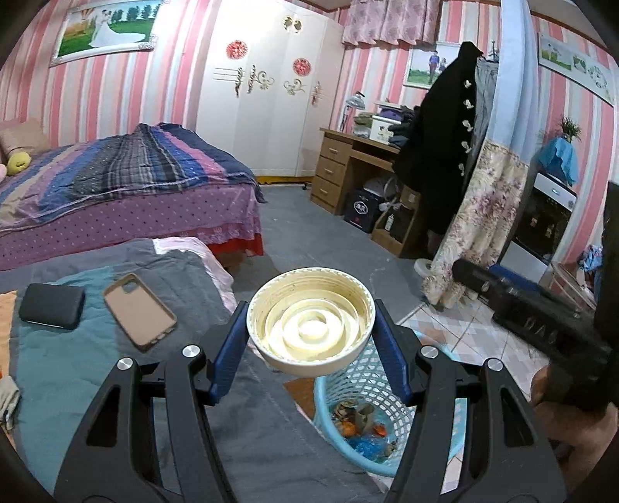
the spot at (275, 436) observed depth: 18.9 cm.
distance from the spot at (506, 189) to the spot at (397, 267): 90.2 cm.
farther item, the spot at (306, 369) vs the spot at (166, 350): The spot at (166, 350).
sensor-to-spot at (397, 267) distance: 154.5 cm.
